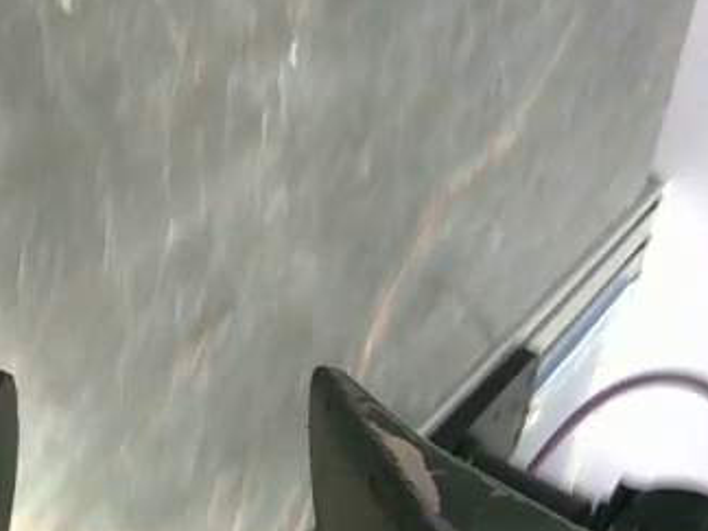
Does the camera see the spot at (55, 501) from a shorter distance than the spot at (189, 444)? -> yes
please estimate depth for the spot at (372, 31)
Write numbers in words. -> twenty-seven centimetres
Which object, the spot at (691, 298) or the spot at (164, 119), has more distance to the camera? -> the spot at (691, 298)
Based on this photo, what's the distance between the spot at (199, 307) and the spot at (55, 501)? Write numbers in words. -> six centimetres
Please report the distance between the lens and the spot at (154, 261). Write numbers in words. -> twenty-two centimetres
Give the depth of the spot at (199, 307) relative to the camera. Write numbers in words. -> twenty-four centimetres
